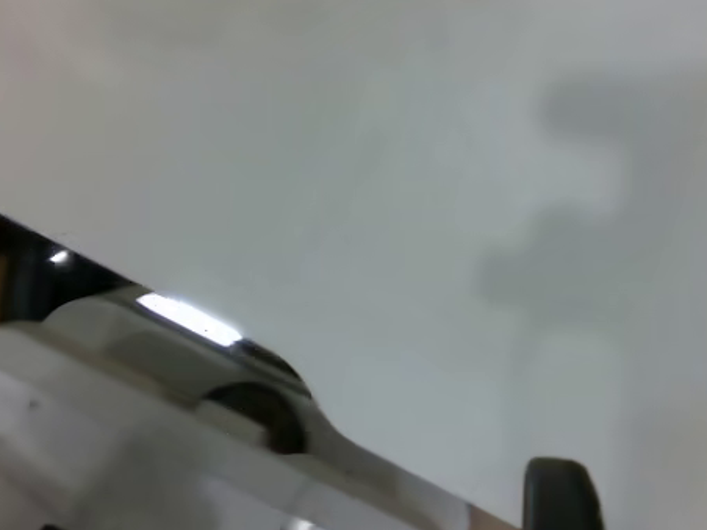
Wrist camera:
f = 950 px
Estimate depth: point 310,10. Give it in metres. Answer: About 0.496 metres.
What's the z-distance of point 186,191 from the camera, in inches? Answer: About 20.6 inches.
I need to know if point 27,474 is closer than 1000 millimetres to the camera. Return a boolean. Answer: True
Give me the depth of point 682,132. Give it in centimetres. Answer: About 46.9 centimetres.
